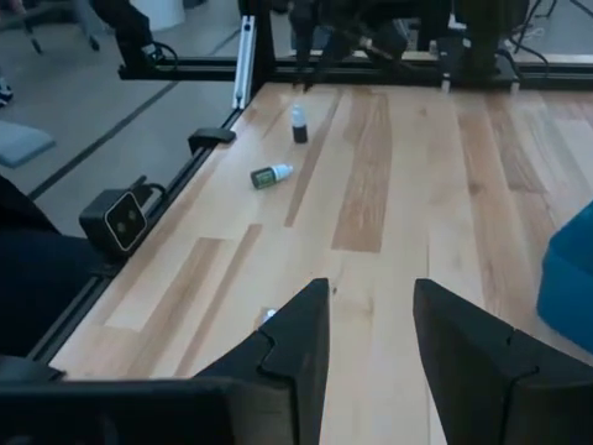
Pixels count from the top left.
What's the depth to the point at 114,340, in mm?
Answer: approximately 321 millimeters
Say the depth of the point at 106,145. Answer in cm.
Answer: approximately 238.6 centimeters
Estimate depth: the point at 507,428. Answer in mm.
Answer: approximately 57 millimeters
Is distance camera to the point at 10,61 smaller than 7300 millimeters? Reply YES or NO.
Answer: YES
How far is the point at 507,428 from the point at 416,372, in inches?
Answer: approximately 9.1 inches
